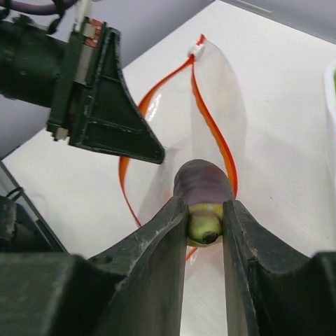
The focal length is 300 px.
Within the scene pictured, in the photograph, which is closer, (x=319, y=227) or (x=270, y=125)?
(x=319, y=227)

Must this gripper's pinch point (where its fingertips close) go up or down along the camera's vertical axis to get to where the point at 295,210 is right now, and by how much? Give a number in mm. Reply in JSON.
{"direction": "down", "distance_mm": 52}

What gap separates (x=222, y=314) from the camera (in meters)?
0.426

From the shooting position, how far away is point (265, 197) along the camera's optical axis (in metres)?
0.497

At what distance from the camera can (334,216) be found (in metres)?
0.444

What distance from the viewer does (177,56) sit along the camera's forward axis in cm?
75.7

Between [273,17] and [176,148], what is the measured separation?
0.632 metres

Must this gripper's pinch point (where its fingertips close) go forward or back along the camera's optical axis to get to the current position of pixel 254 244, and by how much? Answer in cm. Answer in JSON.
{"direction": "back", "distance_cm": 6.4}

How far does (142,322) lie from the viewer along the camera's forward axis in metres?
0.063

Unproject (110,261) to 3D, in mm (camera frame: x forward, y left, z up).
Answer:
(73, 13, -22)

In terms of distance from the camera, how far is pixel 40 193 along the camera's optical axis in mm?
644

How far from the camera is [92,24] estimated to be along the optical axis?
0.234 meters

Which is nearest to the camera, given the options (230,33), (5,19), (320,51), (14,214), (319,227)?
(5,19)

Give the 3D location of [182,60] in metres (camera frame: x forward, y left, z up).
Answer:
(0.747, -0.038, 0.268)

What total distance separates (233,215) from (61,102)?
17.6cm

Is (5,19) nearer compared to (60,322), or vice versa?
(60,322)

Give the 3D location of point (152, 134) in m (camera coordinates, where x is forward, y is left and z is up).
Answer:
(0.287, 0.013, 0.032)

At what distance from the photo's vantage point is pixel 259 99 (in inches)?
24.08

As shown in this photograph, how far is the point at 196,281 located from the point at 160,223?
1.280 ft

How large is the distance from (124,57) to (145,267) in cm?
81.7

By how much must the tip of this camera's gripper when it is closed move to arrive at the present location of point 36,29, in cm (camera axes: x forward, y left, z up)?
(9.7, 11.8, 12.4)

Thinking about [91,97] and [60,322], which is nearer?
[60,322]

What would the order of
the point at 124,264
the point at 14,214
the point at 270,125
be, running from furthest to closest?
the point at 270,125 > the point at 14,214 > the point at 124,264

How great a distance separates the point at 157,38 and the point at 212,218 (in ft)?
2.658

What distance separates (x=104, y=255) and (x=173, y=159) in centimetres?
22.3

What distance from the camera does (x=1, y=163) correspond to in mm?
722

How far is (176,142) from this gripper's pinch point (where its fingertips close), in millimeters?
158
